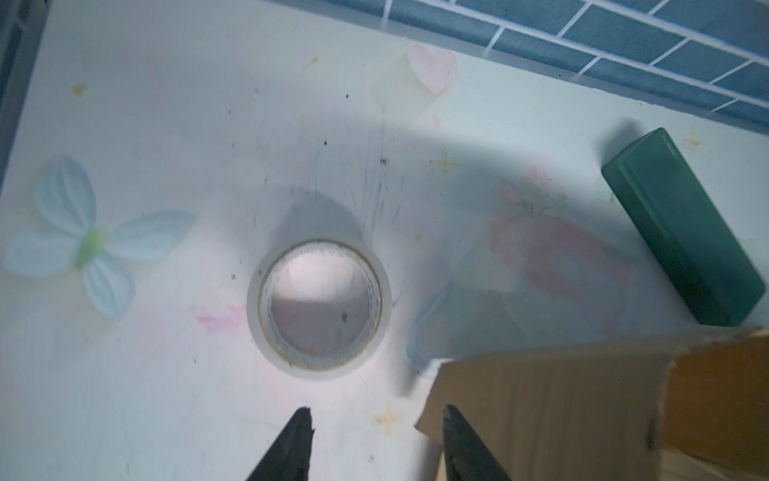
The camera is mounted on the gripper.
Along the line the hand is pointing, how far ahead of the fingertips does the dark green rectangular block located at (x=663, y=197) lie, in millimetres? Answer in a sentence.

Looking down the gripper's axis, the fingertips are behind the dark green rectangular block located at (x=663, y=197) by 208 millimetres.

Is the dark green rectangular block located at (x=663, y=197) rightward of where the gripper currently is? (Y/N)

Y

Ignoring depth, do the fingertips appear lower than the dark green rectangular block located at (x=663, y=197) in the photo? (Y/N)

Y.

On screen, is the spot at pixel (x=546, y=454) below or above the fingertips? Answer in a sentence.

In the picture, the spot at pixel (x=546, y=454) is below the fingertips.

